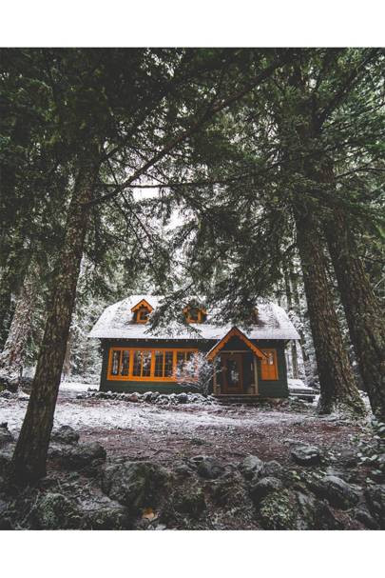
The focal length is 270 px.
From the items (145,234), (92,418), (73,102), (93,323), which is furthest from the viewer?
(93,323)

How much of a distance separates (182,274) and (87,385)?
16334mm

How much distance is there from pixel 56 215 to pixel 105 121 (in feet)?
9.66

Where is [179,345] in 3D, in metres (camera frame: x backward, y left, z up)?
(-14.66, 0.72, -3.05)

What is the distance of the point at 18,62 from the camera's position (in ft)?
7.34

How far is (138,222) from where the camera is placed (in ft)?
17.1

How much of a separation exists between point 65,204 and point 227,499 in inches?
196

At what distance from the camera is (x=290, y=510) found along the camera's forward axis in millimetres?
2201

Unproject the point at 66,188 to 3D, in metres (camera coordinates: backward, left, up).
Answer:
(-4.38, 2.05, 1.64)

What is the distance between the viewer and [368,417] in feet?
16.6

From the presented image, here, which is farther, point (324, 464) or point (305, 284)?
point (305, 284)

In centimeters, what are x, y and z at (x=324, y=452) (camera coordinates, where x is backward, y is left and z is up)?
(-349, -171, -211)

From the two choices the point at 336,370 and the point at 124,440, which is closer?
the point at 124,440

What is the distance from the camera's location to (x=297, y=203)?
3439mm

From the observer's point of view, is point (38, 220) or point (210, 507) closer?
point (210, 507)

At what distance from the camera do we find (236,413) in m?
8.85

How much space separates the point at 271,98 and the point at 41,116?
2.54 meters

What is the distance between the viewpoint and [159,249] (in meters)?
5.34

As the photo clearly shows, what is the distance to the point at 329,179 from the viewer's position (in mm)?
4723

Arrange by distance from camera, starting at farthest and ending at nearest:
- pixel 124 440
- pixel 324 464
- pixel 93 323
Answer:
pixel 93 323 > pixel 124 440 > pixel 324 464

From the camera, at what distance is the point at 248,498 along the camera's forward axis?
2426 mm

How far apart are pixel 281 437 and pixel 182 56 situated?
5406 mm

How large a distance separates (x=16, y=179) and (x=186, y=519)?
12.7ft
